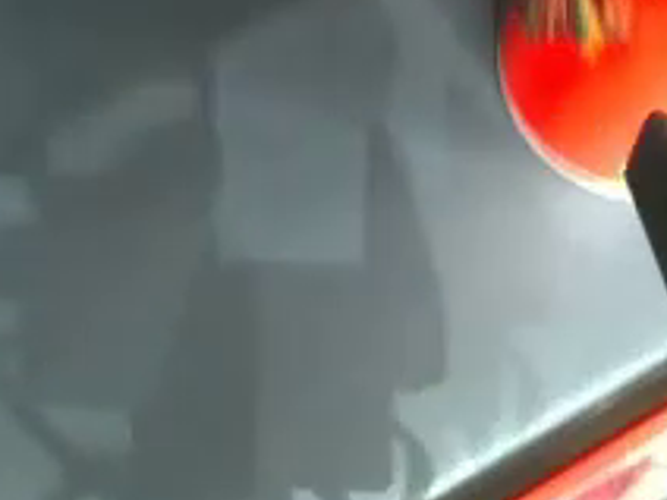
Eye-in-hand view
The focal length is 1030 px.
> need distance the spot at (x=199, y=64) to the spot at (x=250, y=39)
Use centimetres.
1.5cm
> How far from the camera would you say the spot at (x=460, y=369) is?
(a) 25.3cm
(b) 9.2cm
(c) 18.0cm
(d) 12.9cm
(a)
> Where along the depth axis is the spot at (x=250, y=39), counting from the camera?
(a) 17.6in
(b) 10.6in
(b)
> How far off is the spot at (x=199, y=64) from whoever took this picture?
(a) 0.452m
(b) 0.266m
(b)
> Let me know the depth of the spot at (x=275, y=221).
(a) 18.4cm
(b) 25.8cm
(b)
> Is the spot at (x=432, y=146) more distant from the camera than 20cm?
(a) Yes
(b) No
(a)
